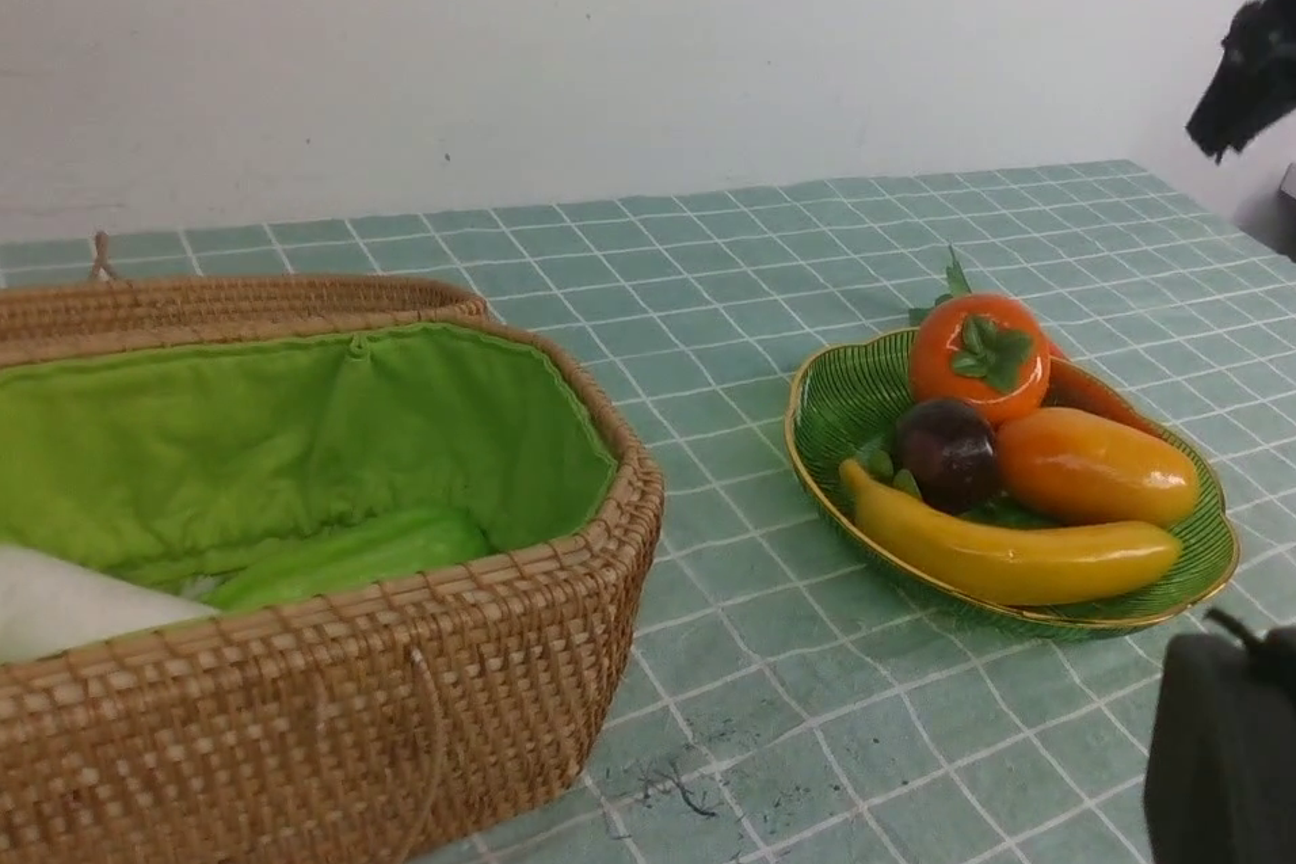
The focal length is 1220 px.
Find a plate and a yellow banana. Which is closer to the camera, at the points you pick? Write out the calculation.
Plate: pixel (846, 388), depth ≈ 74.1 cm
Yellow banana: pixel (1021, 568), depth ≈ 60.3 cm
Compare the depths: 60.3 < 74.1
Answer: yellow banana
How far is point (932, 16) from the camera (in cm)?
102.1
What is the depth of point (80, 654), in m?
0.330
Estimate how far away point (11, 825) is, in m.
0.326
